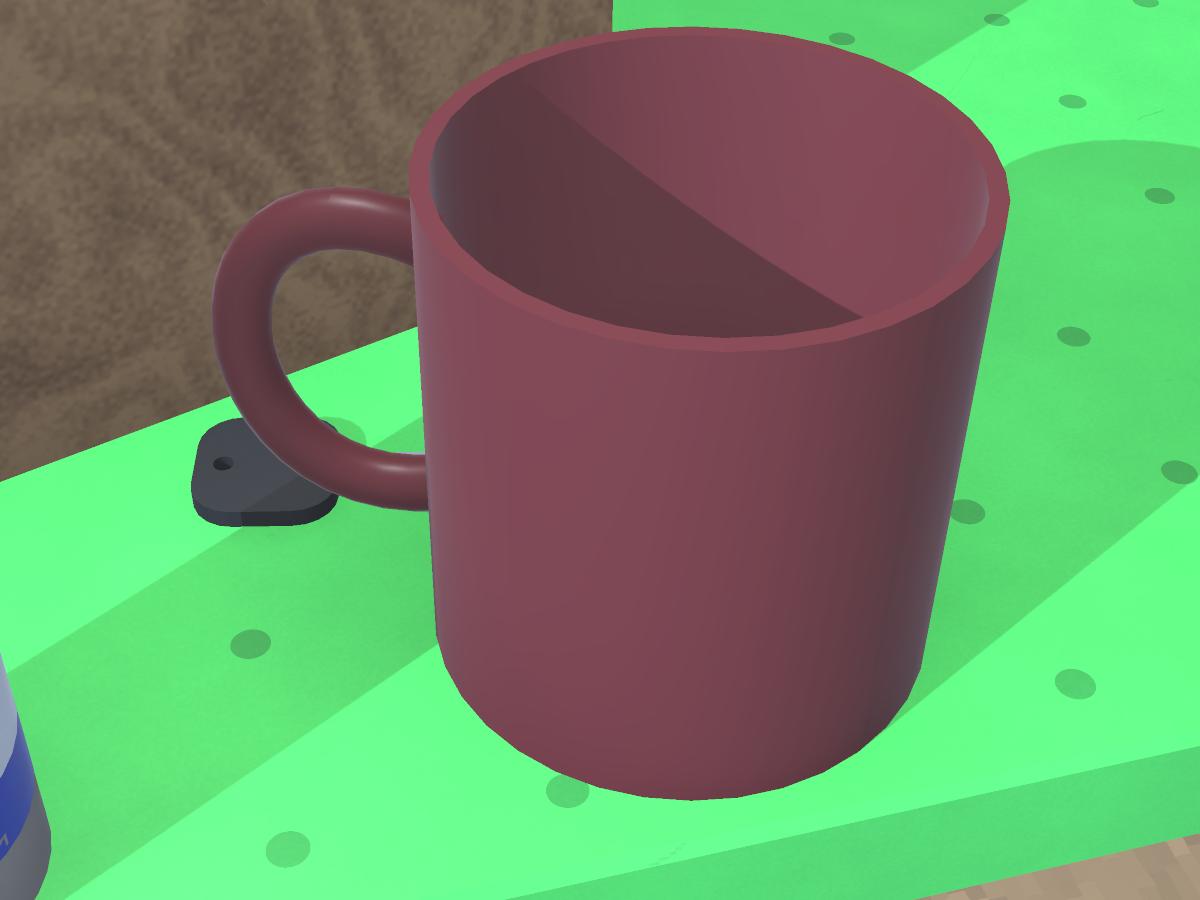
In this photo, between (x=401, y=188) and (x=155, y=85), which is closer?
(x=155, y=85)

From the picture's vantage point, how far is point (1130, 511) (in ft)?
1.145

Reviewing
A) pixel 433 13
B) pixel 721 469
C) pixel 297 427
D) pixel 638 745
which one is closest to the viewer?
pixel 721 469

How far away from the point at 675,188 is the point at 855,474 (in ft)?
0.272

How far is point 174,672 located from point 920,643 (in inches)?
5.01

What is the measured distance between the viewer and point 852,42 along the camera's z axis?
1.602ft

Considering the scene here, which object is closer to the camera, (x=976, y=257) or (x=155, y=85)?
(x=976, y=257)

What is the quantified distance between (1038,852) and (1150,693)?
34 millimetres

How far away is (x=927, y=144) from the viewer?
0.945ft

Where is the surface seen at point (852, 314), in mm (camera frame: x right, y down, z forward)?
(44, -24, 321)

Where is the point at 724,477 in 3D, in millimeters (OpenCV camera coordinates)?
(17, 4, 249)

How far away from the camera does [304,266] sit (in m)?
0.363

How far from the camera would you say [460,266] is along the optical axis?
0.816 ft

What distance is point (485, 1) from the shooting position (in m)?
0.352

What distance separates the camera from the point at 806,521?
258 mm

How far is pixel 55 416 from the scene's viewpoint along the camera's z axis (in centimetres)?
34.9

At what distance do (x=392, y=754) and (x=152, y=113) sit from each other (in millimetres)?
121
